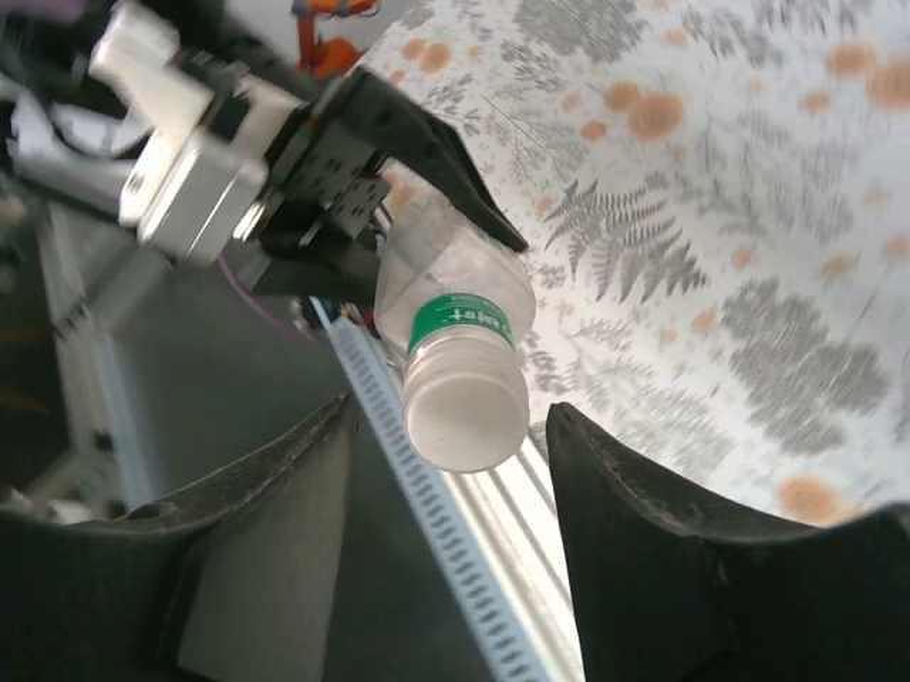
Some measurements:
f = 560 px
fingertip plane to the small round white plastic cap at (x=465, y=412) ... 10 mm
